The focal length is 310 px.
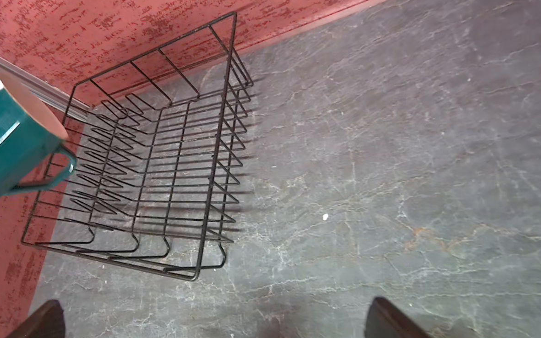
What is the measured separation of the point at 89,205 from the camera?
62.6 cm

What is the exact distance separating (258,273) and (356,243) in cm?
12.7

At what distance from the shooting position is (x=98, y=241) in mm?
586

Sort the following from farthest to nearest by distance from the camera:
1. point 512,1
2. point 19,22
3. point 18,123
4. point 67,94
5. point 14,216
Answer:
point 67,94
point 14,216
point 19,22
point 512,1
point 18,123

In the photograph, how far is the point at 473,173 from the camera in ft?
1.152

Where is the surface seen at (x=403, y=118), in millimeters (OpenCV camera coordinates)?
(150, -57, 397)

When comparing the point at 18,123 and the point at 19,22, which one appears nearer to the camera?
the point at 18,123

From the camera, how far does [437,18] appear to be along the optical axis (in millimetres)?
415

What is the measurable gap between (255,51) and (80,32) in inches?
13.87

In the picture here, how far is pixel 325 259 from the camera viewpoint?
387 mm

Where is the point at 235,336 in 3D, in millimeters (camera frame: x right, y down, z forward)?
(-48, 196, 406)

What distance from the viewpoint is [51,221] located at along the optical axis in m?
0.735

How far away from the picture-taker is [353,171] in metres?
0.404

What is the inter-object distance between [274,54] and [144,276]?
41.1 cm

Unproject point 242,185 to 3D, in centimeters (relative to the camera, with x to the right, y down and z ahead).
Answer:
(-4.5, 2.2, 47.1)

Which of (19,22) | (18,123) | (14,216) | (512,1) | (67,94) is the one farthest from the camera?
(67,94)

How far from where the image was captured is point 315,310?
375 millimetres

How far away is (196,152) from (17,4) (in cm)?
42.1

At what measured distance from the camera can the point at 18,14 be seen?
1.622 feet

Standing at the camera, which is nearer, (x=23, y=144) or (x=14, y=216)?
(x=23, y=144)

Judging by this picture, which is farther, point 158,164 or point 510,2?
point 158,164

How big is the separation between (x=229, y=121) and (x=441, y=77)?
0.967ft

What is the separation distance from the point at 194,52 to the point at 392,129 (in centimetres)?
39.0
